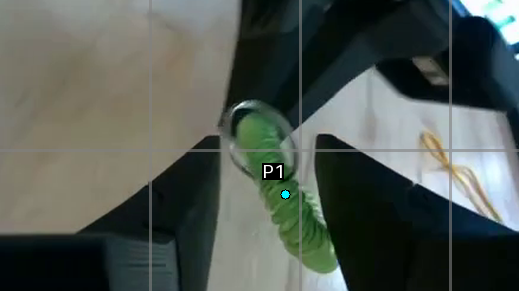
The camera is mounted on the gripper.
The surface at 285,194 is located 0.5 inches from the end effector's fingertips.
